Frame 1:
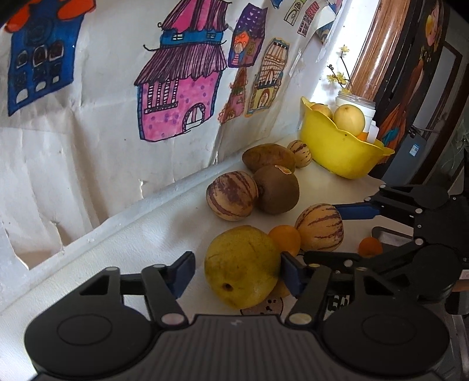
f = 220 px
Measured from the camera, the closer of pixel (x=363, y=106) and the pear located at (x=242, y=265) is the pear located at (x=242, y=265).
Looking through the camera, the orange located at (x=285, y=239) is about 19 cm away.
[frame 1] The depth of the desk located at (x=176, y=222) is 19 cm.
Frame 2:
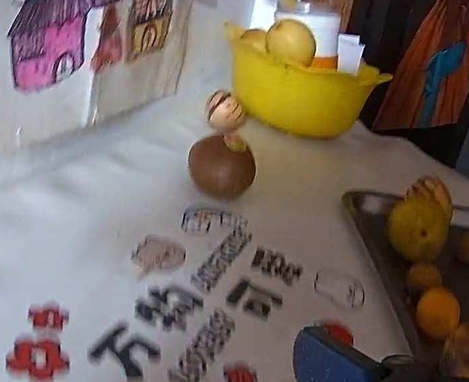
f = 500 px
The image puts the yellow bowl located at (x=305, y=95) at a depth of 56 cm.
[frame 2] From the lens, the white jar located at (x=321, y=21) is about 56 cm away.
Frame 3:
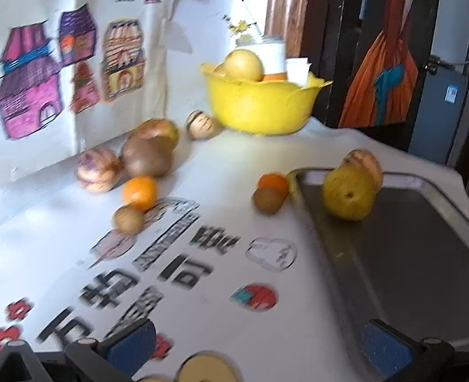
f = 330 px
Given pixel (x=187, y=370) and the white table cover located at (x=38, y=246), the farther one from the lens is the white table cover located at (x=38, y=246).
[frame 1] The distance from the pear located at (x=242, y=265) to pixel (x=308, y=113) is 35 cm.
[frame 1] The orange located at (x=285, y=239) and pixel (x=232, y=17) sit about 19 cm from each other.
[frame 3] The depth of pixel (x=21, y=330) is 17 cm.
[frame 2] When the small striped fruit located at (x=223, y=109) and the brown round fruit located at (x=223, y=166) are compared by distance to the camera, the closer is the brown round fruit.
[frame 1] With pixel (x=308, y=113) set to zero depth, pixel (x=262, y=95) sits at -13 cm.
